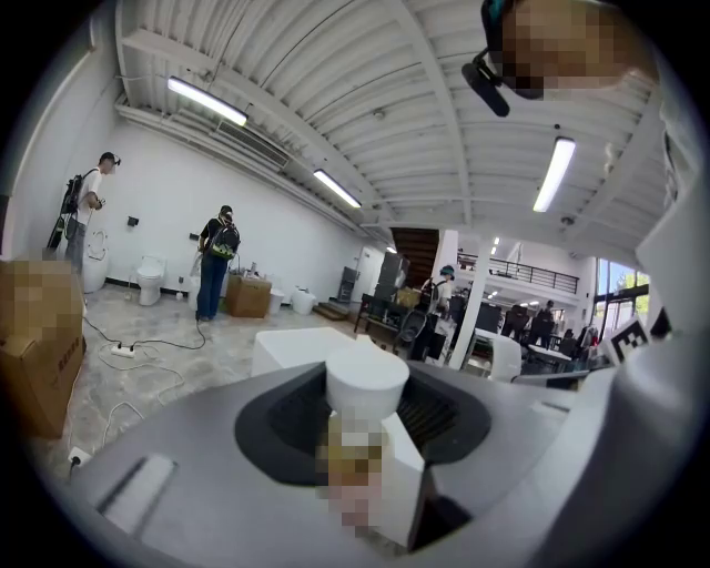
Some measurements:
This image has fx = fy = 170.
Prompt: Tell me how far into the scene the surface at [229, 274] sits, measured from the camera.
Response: 2.55 meters

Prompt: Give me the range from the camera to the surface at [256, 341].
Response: 0.89 meters

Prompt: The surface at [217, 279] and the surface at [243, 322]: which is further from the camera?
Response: the surface at [243, 322]

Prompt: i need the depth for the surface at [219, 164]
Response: 2.00 meters

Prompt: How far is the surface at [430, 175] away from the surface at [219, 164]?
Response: 3.48 meters

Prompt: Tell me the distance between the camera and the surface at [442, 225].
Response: 3.02 meters

